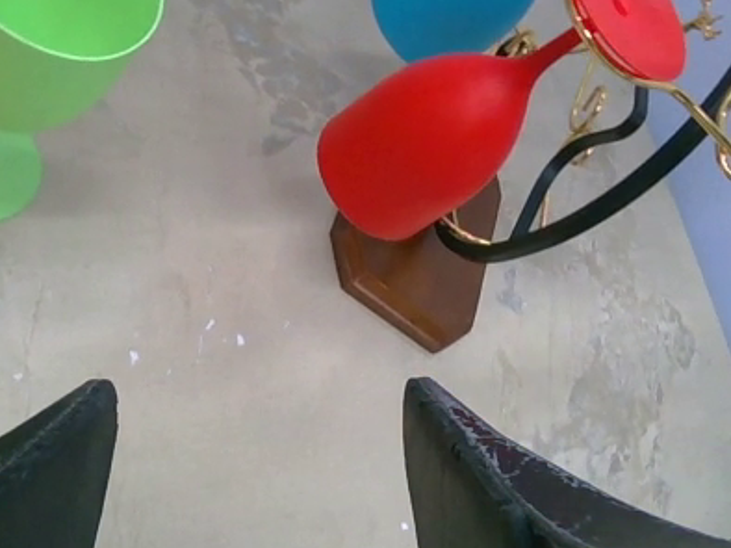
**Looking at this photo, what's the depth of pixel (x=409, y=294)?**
53 centimetres

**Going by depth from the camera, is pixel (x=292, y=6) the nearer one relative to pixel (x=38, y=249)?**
no

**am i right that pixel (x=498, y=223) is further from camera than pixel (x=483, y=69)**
yes

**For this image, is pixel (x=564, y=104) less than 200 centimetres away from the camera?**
yes

